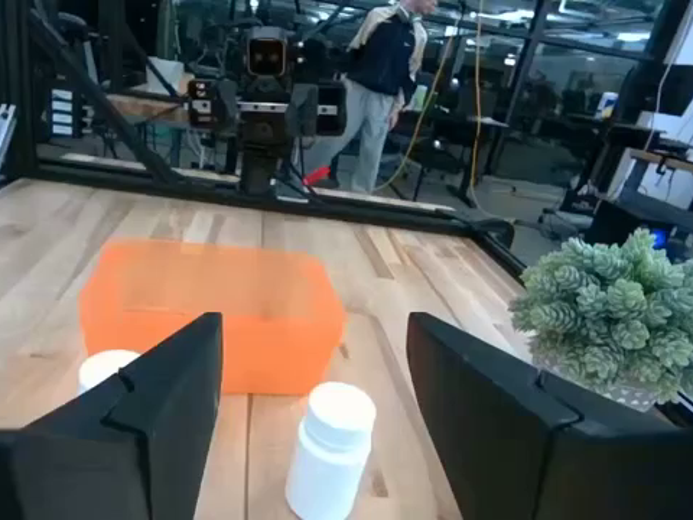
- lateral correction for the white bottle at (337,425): right
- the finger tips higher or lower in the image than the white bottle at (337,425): higher
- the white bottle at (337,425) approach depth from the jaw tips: 91 mm
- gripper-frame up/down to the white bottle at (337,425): down: 101 mm
